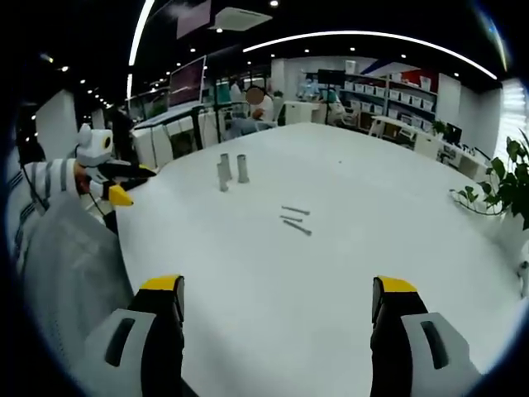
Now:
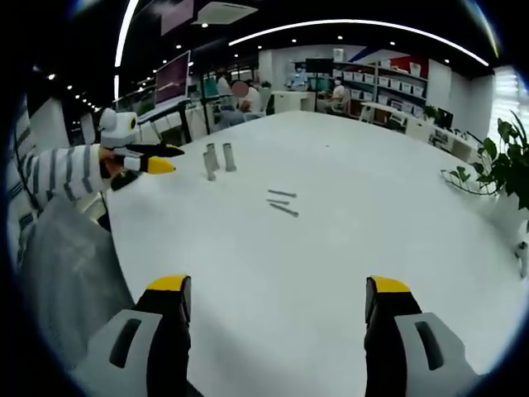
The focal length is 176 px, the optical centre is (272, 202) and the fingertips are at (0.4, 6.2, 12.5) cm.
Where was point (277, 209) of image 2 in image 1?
[289, 226]
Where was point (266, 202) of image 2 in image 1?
[279, 218]
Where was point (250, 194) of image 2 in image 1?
[262, 208]
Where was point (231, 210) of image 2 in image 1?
[244, 224]
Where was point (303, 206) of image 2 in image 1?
[316, 224]
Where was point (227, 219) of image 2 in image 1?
[239, 233]
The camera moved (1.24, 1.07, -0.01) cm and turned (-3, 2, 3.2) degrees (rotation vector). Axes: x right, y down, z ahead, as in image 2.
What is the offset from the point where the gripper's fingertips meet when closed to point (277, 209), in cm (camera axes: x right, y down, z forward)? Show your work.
Same point in image 1: (289, 226)
Lens distortion: small
With the camera's turn undone = (289, 226) rotated by (3, -2, -3.2) degrees = (284, 216)
Shift in x = 284 − 277 = 7 px, too small to triangulate
Estimated depth ≈ 28.6 cm
Right of the camera = (x − centre x) × depth ÷ focal length = (277 − 272) × 28.6 ÷ 176 = 0.8 cm
Down from the camera = (y − centre y) × depth ÷ focal length = (209 − 202) × 28.6 ÷ 176 = 1.1 cm
Offset = (right, down, depth) − fingertips = (0.8, 1.1, 28.6) − (0.4, 6.2, 12.5) = (0.4, -5.1, 16.1) cm
Would closing now pinch that exact spot? no
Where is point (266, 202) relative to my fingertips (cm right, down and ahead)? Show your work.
Same point in image 1: (279, 218)
Lens distortion: small
With the camera's turn undone = (279, 218) rotated by (3, -2, -3.2) degrees = (273, 208)
Shift in x = 273 − 266 = 7 px, too small to triangulate
Estimated depth ≈ 30.1 cm
Right of the camera = (x − centre x) × depth ÷ focal length = (266 − 272) × 30.1 ÷ 176 = -1.0 cm
Down from the camera = (y − centre y) × depth ÷ focal length = (202 − 202) × 30.1 ÷ 176 = 0.0 cm
Offset = (right, down, depth) − fingertips = (-1.0, 0.0, 30.1) − (0.4, 6.2, 12.5) = (-1.4, -6.2, 17.6) cm
Would closing now pinch that exact spot? no
